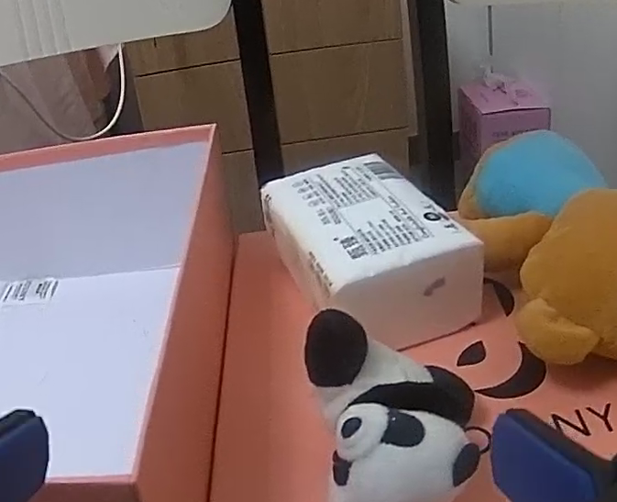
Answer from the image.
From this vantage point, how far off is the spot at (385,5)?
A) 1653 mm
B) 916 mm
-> B
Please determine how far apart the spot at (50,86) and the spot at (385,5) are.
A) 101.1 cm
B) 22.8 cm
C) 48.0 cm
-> C
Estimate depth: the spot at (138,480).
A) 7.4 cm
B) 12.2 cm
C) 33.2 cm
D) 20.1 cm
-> D
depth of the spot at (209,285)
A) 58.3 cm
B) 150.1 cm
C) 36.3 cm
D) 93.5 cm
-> C
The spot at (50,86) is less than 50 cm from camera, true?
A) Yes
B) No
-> B
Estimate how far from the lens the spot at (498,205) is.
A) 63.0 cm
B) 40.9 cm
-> B
